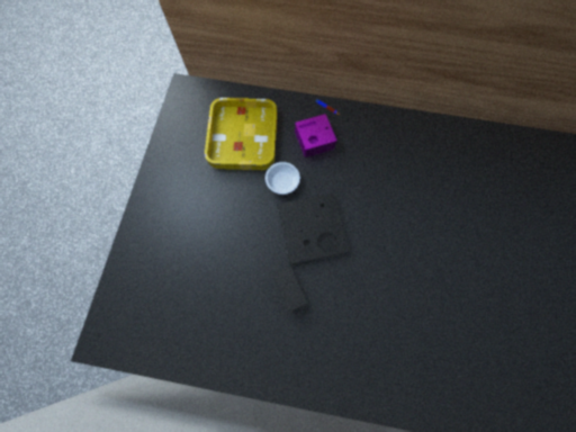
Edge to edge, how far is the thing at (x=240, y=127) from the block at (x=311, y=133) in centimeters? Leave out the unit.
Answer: 6
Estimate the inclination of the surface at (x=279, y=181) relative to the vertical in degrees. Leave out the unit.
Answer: 88
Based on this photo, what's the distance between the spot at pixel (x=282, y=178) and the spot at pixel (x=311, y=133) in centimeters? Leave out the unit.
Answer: 14
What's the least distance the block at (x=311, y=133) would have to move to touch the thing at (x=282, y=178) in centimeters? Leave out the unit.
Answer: 5
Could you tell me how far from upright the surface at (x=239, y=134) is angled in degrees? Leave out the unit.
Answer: 90
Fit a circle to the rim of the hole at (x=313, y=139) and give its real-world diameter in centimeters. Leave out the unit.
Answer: 3
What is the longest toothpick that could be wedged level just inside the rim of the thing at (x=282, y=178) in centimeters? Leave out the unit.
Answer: 8
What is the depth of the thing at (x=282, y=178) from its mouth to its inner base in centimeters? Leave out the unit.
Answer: 2
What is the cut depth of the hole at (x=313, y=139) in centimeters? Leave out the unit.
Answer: 2
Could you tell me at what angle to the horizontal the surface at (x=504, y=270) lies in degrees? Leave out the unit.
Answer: 0
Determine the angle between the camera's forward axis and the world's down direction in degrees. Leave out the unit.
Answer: 18
